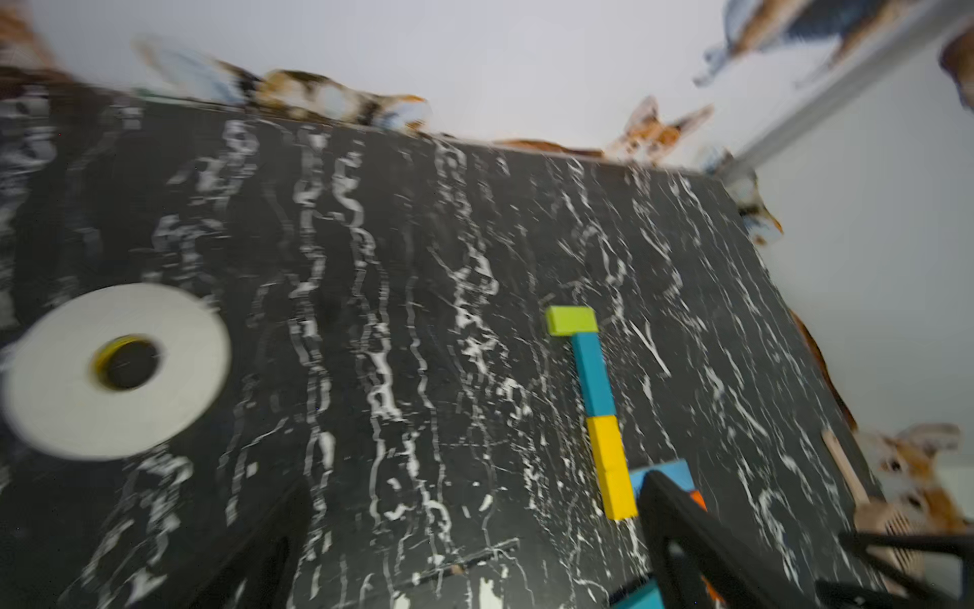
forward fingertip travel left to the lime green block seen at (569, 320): 11.0 in
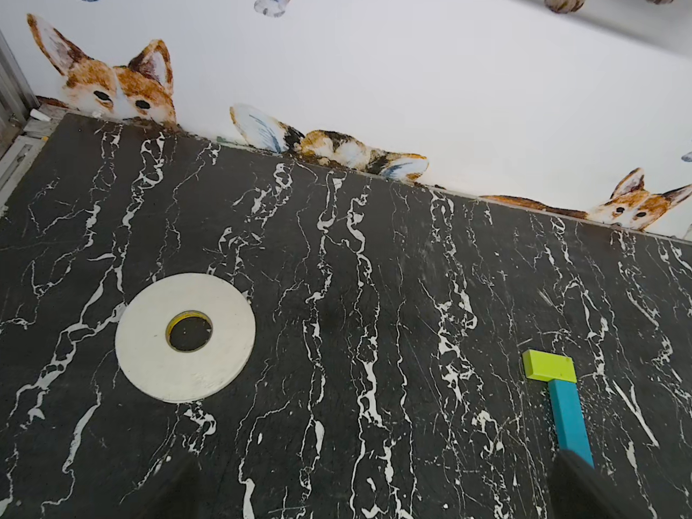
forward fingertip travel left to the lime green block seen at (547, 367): 10.6 in
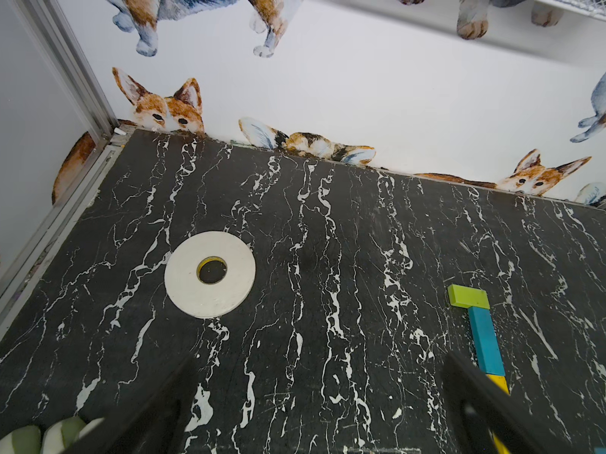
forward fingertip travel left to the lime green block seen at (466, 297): 9.9 in
